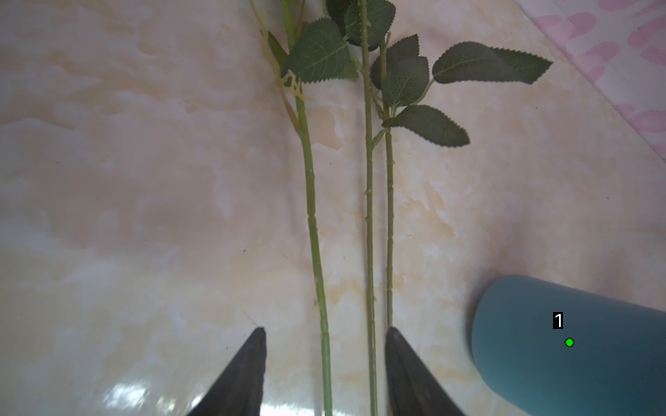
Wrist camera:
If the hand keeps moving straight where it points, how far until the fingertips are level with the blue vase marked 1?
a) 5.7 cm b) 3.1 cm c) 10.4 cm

b

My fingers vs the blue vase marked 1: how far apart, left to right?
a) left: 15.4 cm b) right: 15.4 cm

b

